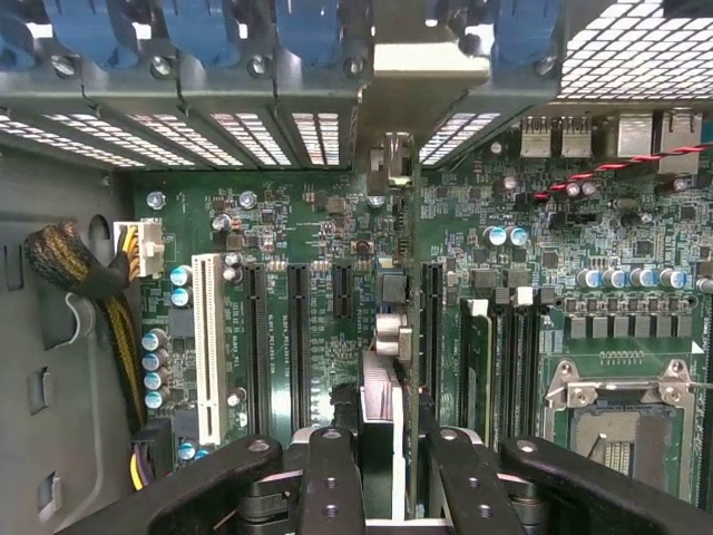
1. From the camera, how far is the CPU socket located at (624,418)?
Somewhere near 0.214m.
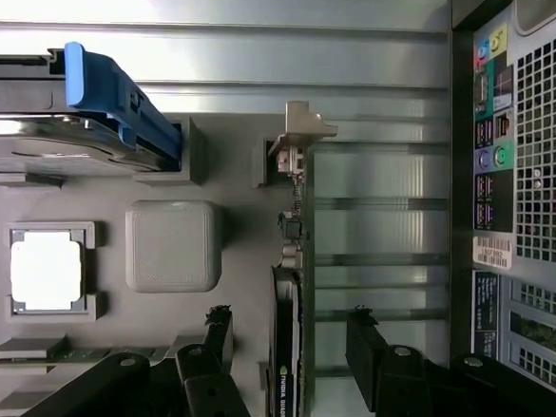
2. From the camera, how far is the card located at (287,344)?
Somewhere near 0.181m.
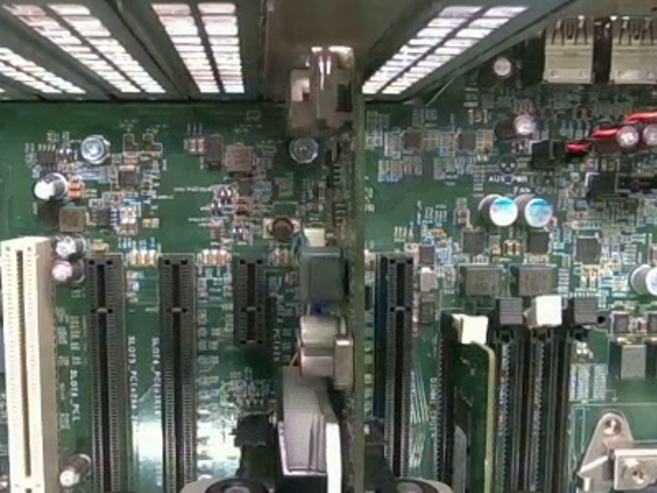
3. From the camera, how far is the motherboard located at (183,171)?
Somewhere near 0.180m.
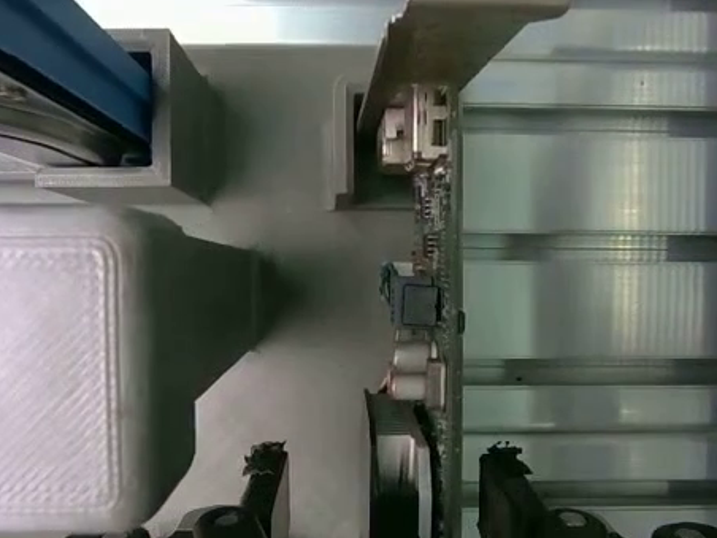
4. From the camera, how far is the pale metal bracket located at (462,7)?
Somewhere near 0.073m.
